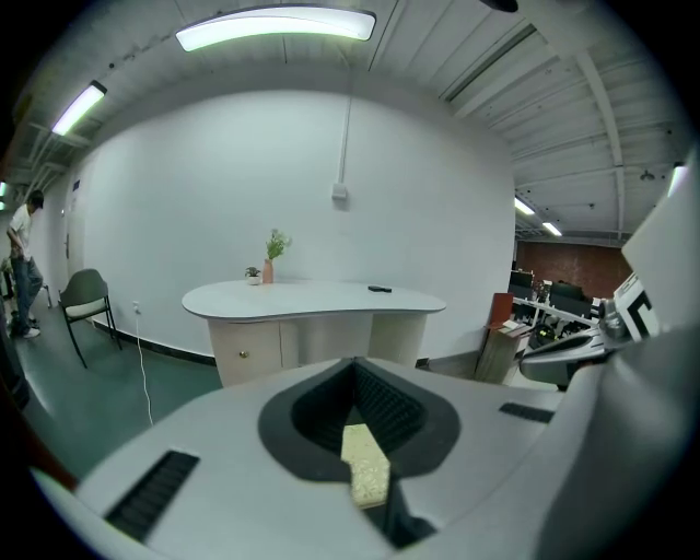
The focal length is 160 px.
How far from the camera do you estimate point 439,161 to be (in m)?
1.029

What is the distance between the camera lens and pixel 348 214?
3.266 feet

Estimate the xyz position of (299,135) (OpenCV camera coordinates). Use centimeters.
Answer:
(-34.4, -95.9, 83.4)

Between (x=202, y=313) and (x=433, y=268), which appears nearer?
(x=202, y=313)

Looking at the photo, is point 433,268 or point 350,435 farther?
point 433,268

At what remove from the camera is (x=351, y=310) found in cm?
57.7

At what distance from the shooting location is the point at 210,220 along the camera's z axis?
82.6 cm

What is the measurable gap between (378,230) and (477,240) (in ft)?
3.023

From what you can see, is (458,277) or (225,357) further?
(458,277)

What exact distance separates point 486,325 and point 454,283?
0.701 m

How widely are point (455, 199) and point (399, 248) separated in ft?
2.150

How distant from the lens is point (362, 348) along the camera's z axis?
1.184 meters

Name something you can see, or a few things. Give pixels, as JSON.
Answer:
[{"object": "table", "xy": [317, 299]}, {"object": "chair", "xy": [85, 301]}]

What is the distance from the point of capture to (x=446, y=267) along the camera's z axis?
1189 mm

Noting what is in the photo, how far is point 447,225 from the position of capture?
3.714 feet

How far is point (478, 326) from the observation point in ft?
4.537

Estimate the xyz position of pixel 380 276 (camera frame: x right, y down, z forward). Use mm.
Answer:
(190, -41, 1106)

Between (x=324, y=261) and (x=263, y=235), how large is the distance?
41.7cm
